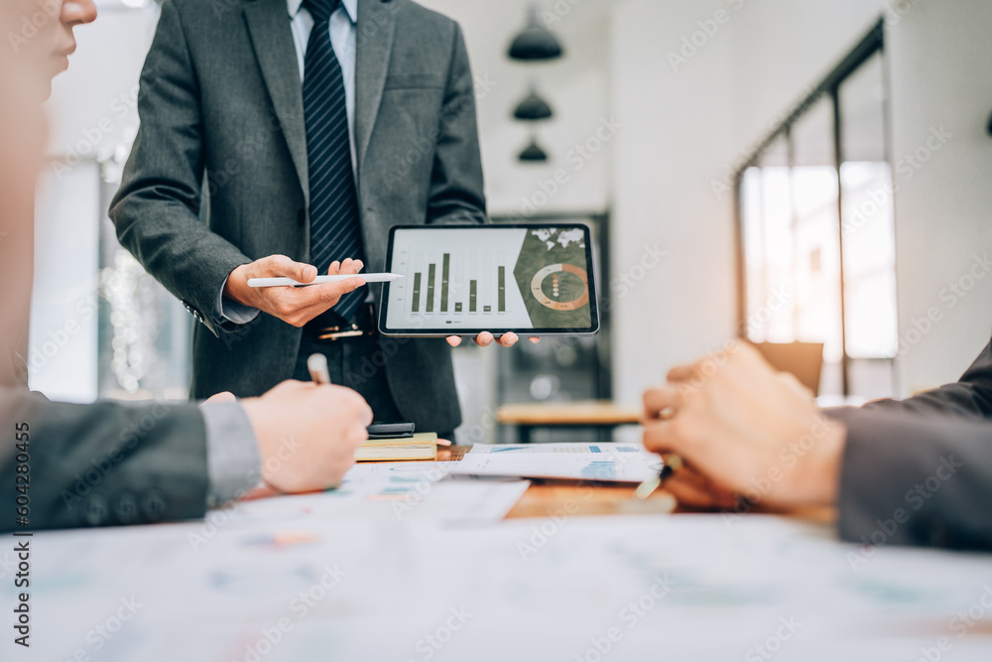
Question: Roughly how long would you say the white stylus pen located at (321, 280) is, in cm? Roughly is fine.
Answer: 16 centimeters

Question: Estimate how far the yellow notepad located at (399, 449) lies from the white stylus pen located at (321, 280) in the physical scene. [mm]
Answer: 198 millimeters

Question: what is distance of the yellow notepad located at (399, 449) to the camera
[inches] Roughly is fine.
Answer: 36 inches

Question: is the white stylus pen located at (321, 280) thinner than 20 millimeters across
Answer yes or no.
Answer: yes

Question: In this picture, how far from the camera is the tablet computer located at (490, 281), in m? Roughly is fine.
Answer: 1.06 meters

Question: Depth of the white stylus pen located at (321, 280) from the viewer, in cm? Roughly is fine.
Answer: 94 centimeters

